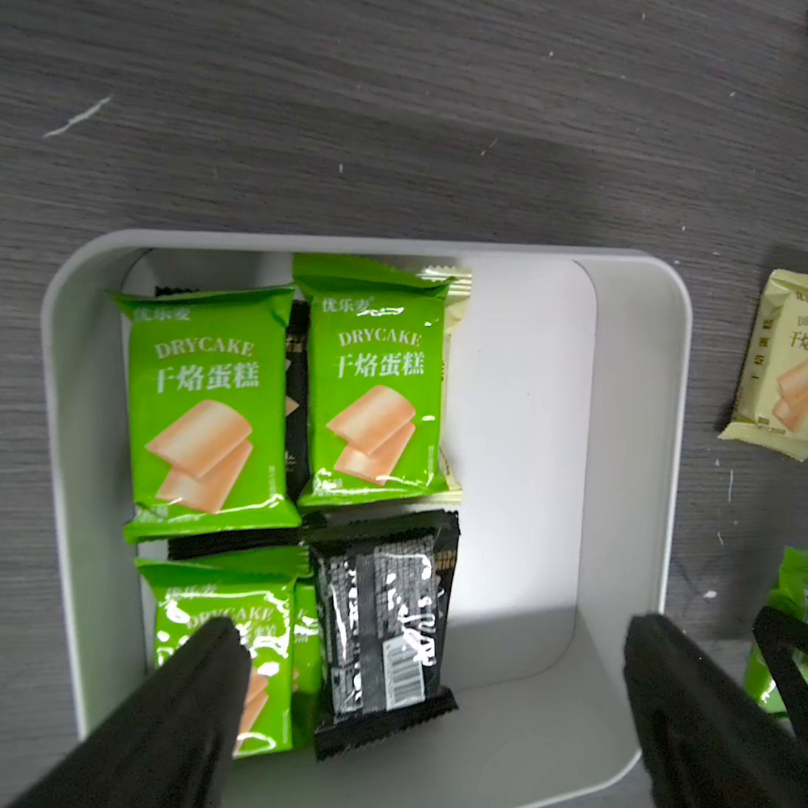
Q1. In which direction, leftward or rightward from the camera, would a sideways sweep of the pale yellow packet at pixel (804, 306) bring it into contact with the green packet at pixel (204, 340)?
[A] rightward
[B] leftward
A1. [B]

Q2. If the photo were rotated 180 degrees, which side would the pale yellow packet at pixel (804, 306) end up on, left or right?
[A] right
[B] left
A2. [B]

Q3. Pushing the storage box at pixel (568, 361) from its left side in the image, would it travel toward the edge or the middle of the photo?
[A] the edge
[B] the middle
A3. [A]

